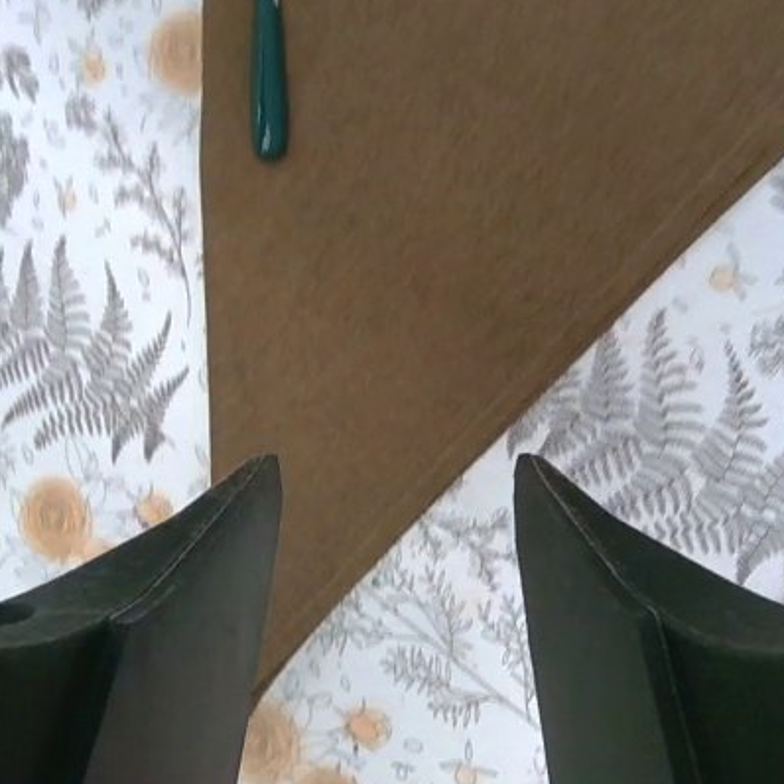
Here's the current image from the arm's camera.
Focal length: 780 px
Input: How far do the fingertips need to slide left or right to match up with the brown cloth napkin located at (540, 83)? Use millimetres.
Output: right 59 millimetres
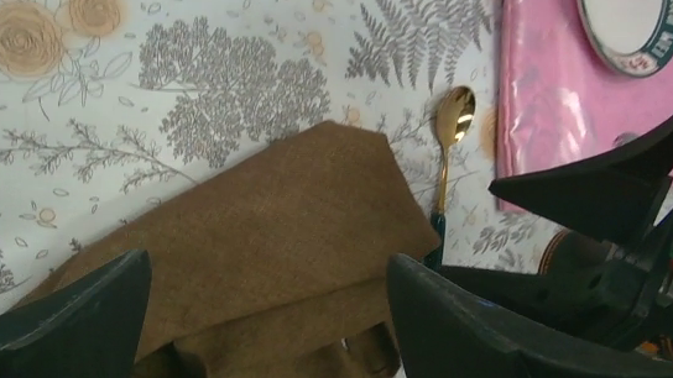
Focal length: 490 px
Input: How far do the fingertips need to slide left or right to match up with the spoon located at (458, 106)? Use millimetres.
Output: right 142 millimetres
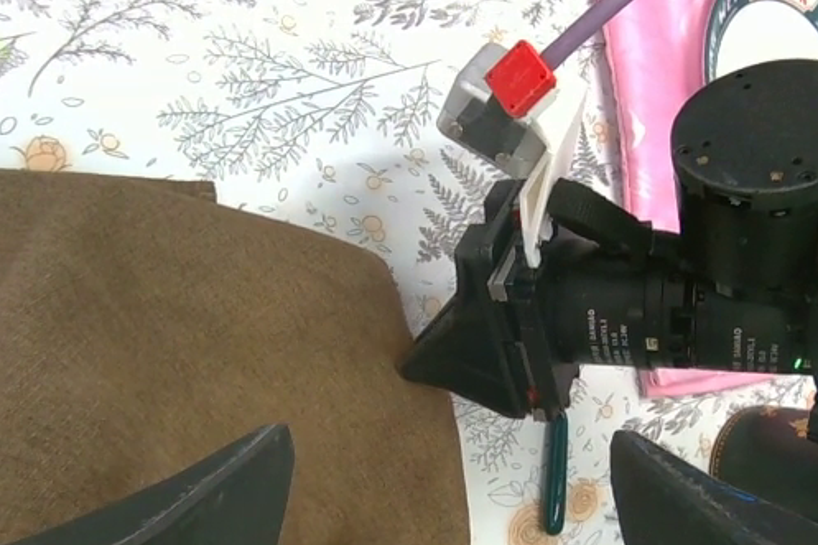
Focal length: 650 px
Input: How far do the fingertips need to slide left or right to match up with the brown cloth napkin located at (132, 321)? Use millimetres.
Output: left 144 millimetres
